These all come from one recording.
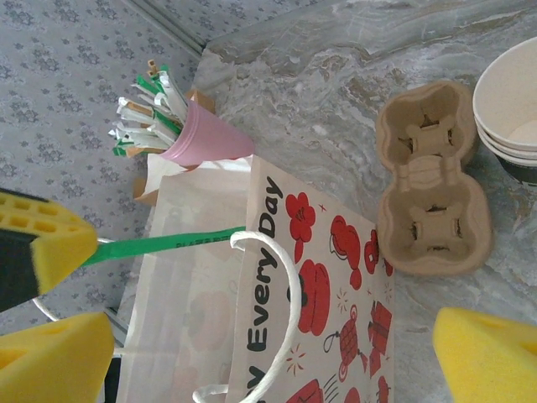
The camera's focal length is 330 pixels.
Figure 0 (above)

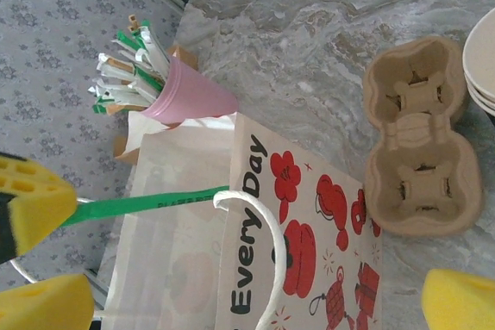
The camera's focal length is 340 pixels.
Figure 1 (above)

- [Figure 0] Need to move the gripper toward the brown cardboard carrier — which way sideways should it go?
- Right
